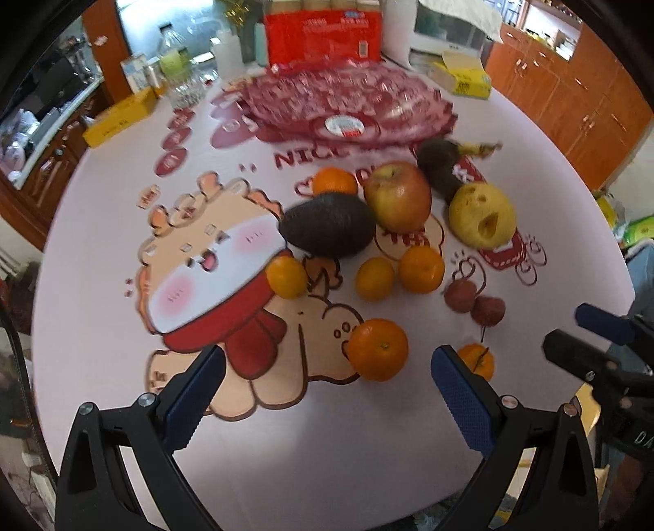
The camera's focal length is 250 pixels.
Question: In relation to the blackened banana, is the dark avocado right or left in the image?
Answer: Left.

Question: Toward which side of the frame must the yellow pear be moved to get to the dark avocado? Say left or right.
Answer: Left.

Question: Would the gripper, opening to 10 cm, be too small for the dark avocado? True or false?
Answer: False.

